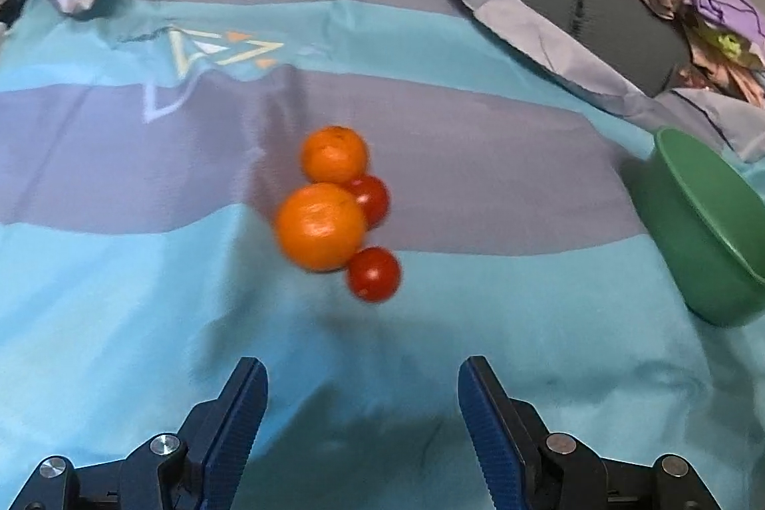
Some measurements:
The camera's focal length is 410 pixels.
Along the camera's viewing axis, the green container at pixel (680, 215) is 237mm out.
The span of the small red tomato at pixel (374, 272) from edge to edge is 27mm.
